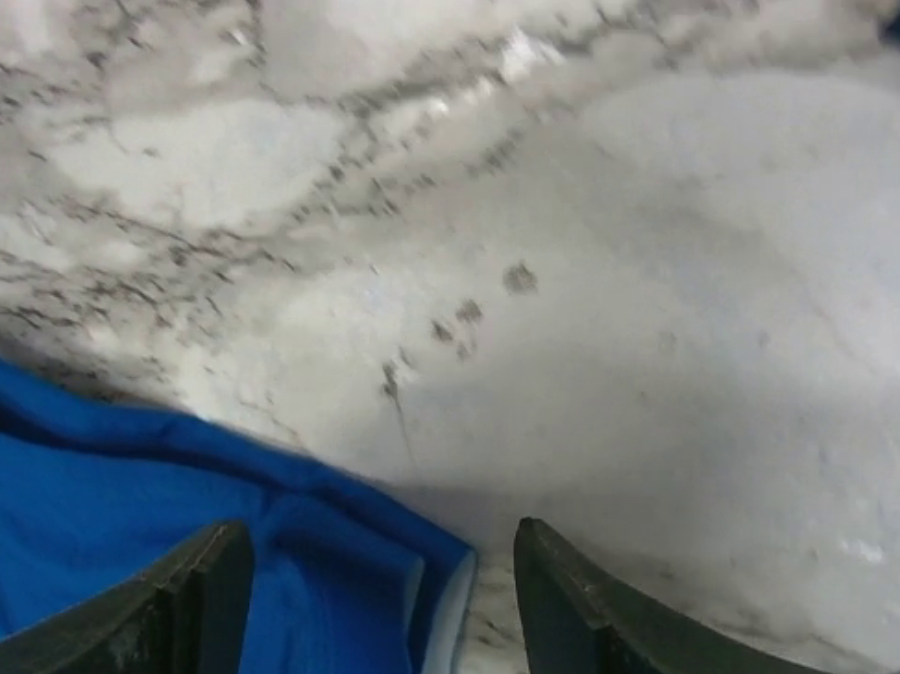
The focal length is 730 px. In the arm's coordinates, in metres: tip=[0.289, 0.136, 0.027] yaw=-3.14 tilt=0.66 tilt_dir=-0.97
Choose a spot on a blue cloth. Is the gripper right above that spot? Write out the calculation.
Blue cloth: at (0, 495)
Going straight down, the gripper lands at: (408, 509)
Error right in the picture ≈ -0.116 m
Error up in the picture ≈ -0.010 m
Picture right, in the arm's axes = (cos(yaw), sin(yaw)) = (cos(-3.14), sin(-3.14)) = (-1.000, -0.002)
Picture up, in the arm's axes = (-sin(yaw), cos(yaw)) = (0.002, -1.000)
Move = error right × picture right + error up × picture up = -0.116 × (-1.000, -0.002) + (-0.010) × (0.002, -1.000) = (0.116, 0.010) m
Goal = tip + move = (0.289, 0.136) + (0.116, 0.010) = (0.405, 0.146) m
Length of the move = √(0.116² + 0.010²) = 0.116 m
Lined up (within 0.02 m)? 0.116 ≥ 0.02, so no
